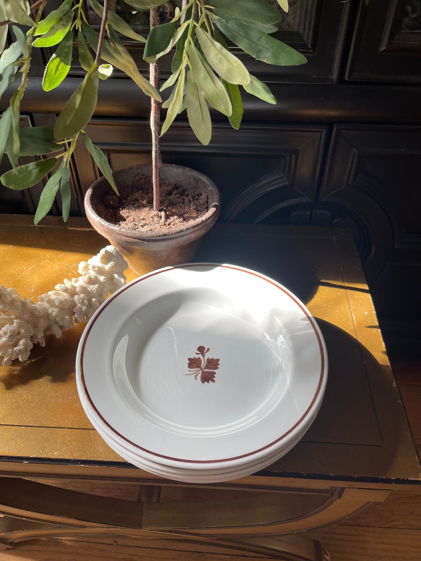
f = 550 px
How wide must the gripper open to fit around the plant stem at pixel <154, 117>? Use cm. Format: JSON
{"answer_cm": 0.9}
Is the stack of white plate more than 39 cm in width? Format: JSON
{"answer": false}
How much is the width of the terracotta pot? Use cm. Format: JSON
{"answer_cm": 14.1}
